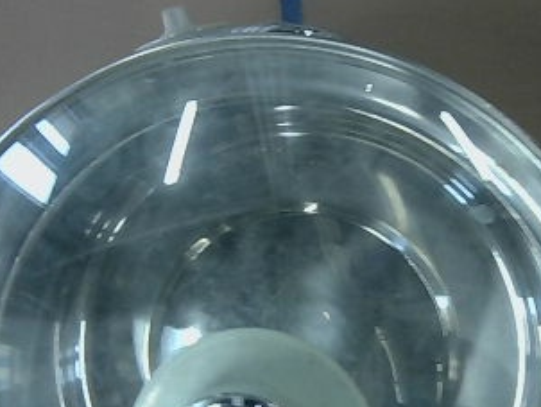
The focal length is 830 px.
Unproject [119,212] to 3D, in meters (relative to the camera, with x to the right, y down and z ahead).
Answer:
(-0.057, 0.004, 0.324)

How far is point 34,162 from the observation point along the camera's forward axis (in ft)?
0.962

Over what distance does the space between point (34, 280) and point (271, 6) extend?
17.3 cm

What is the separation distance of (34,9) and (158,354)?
18.2 cm

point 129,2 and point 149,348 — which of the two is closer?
point 149,348

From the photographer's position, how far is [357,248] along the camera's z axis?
1.127 ft

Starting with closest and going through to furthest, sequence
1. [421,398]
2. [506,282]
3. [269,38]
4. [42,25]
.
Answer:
[269,38], [506,282], [421,398], [42,25]

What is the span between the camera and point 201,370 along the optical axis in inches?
9.33

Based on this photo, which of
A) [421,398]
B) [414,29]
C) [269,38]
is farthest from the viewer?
[414,29]

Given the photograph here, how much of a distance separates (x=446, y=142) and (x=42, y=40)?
0.227 metres

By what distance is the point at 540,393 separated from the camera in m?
0.294

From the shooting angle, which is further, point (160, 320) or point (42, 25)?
point (42, 25)

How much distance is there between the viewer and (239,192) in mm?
336

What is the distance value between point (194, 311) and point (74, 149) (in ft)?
0.297

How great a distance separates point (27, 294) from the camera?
0.311 m

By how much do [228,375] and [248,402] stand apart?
0.014 m

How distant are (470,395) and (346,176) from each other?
102 millimetres

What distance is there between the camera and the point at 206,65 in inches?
11.21

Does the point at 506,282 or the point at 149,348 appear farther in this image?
the point at 149,348

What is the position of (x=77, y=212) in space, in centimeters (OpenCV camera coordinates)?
(-7.0, 0.4, 31.4)

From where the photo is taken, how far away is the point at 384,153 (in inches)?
12.03

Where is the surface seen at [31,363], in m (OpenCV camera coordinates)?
(-0.087, 0.059, 0.314)

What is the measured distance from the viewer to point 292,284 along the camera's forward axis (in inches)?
13.86
